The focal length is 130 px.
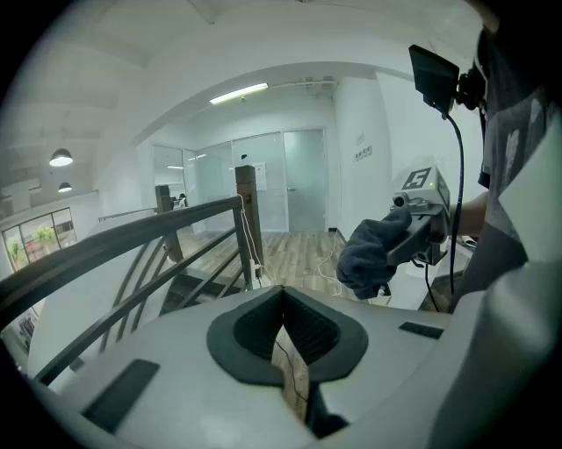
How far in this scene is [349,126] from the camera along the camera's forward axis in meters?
1.65

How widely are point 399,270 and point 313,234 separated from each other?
6.886 feet

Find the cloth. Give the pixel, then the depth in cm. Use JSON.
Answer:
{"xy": [373, 255], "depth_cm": 13.5}

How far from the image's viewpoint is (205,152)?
309.1 centimetres

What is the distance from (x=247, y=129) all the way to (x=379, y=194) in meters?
3.16

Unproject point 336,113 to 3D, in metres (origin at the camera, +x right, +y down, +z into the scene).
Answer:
(1.135, -2.269, 2.140)

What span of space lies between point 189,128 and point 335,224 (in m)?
4.77

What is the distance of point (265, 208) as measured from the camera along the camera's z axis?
3.16 meters

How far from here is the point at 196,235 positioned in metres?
3.26

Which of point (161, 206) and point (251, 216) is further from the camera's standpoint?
point (161, 206)

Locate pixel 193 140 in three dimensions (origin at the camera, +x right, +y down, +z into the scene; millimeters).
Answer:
(-2557, -2427, 3076)

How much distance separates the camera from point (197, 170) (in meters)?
3.25

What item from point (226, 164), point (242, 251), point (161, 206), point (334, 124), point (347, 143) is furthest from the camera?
point (226, 164)

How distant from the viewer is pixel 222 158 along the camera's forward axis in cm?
304.6

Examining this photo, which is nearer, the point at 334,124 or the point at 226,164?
the point at 334,124

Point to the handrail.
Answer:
(132,231)

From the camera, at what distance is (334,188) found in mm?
2726

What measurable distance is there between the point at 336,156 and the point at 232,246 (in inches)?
113.47

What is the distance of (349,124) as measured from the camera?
163.1cm
